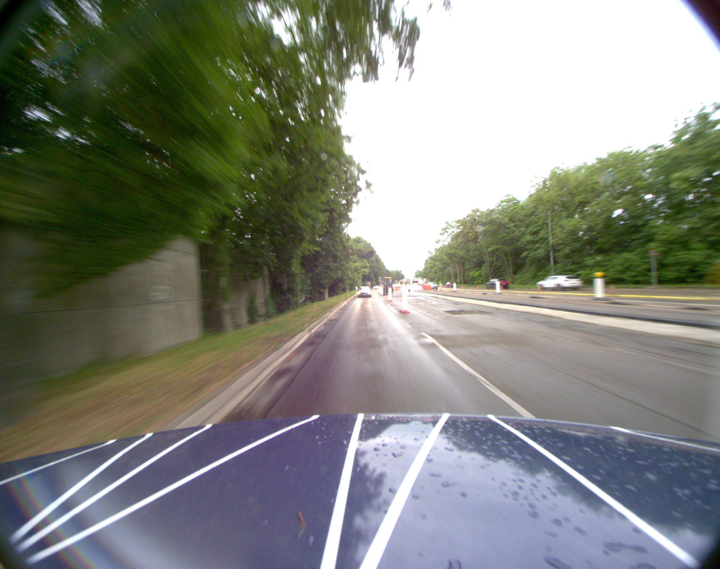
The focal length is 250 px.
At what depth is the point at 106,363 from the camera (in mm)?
5852

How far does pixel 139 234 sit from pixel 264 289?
7.84 m

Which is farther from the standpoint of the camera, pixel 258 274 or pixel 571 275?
pixel 571 275

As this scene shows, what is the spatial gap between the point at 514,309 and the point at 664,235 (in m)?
17.3

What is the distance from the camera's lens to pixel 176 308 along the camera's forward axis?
743 cm

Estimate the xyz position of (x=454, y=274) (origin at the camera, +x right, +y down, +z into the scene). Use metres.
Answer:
(27.73, -3.86, 75.03)

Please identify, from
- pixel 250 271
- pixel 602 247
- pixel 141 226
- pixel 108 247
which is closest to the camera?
pixel 108 247

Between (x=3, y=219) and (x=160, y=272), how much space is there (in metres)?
5.09

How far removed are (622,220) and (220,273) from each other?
1468 inches

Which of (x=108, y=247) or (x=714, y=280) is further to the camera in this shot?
(x=714, y=280)

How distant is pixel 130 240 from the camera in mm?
6308

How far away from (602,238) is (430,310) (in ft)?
99.6

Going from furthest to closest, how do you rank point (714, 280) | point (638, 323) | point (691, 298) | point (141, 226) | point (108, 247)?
point (714, 280), point (691, 298), point (638, 323), point (141, 226), point (108, 247)

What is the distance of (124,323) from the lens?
617cm

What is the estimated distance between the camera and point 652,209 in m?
23.1

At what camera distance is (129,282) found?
6278 millimetres

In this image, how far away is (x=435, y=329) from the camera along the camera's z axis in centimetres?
894

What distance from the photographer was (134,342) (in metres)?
6.32

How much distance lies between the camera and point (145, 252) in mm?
6563

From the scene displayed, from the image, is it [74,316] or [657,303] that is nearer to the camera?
[74,316]

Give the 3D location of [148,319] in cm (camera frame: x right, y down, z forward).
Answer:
(-559, 84, 663)

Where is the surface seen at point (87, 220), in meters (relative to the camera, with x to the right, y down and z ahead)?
(-6.12, -1.50, 5.64)

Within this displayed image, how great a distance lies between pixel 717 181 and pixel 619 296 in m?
16.1
